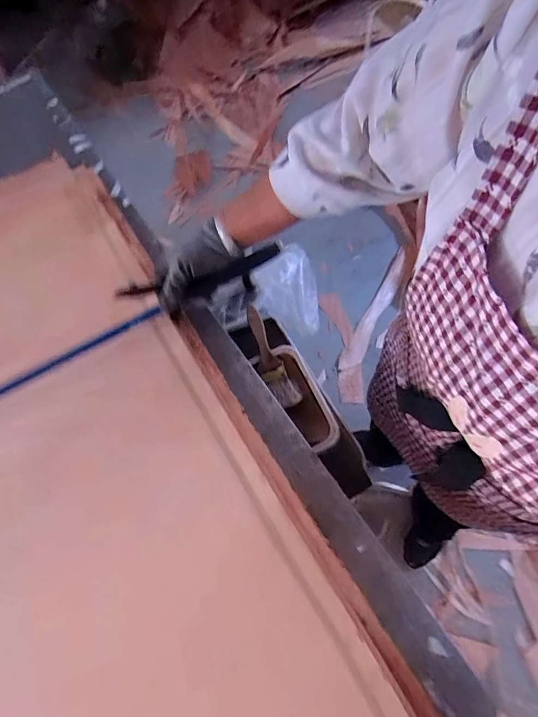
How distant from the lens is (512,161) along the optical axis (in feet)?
0.644

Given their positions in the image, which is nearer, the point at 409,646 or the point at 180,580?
the point at 409,646

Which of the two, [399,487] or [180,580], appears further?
[399,487]

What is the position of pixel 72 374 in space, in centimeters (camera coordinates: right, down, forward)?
(-24.9, 2.0, 47.2)

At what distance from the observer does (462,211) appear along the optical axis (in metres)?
0.227

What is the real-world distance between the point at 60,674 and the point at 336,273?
1412 millimetres

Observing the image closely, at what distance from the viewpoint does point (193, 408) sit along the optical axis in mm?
472

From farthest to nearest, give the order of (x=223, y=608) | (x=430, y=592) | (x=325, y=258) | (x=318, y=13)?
(x=318, y=13) > (x=325, y=258) > (x=430, y=592) > (x=223, y=608)

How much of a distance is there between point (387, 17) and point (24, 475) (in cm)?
154.3

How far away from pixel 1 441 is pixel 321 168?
1.602 feet

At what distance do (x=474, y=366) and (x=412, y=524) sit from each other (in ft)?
3.303

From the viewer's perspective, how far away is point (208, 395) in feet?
1.574

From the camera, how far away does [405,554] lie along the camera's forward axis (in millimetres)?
1063

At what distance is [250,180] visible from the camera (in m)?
1.700

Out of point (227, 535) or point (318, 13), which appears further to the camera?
point (318, 13)

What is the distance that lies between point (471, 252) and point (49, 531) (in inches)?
20.02

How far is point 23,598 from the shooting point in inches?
16.28

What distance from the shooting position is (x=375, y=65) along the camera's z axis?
0.312m

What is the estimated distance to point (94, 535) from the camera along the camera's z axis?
0.439 metres

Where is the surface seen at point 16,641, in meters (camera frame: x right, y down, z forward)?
(-0.270, 0.302, 0.398)

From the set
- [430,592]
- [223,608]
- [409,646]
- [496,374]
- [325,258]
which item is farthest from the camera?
[325,258]

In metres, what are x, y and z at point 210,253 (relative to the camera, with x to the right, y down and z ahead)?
(-0.072, -0.130, 0.463)

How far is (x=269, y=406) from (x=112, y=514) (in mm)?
228
